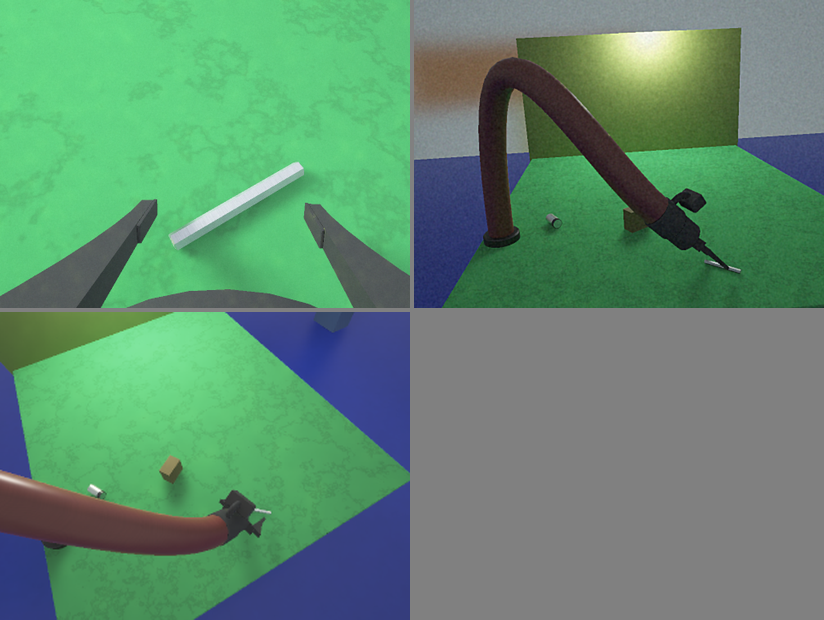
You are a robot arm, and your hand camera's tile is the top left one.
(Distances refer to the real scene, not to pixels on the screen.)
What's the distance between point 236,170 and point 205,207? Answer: Straight line: 0.027m.
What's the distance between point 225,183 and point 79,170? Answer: Straight line: 0.077m.
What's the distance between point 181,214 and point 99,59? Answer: Straight line: 0.123m.
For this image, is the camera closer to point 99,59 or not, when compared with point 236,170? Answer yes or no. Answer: No.
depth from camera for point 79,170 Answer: Approximately 0.163m.
